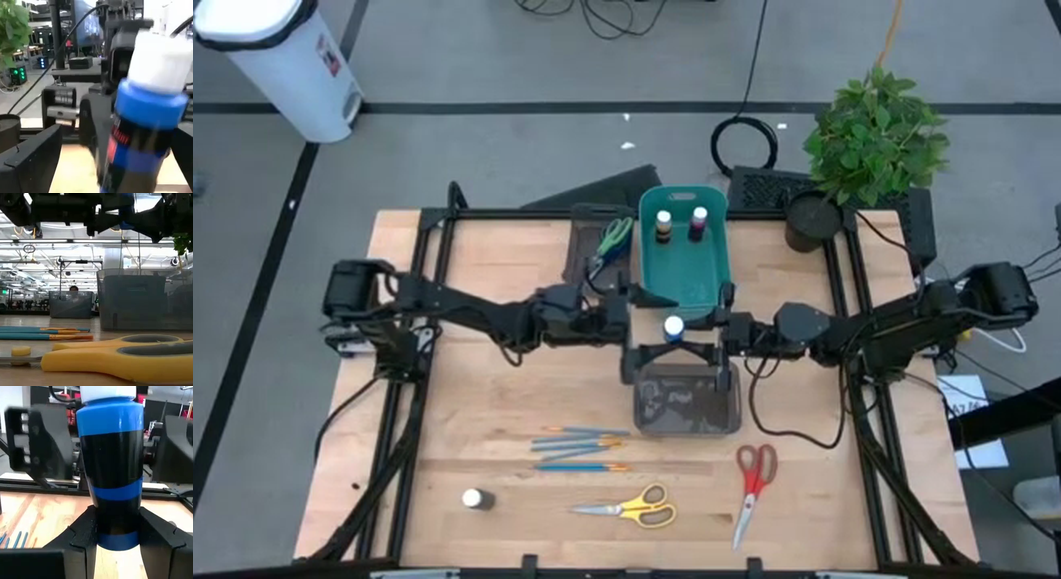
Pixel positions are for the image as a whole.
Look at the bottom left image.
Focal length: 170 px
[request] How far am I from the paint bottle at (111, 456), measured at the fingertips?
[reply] 1.6 in
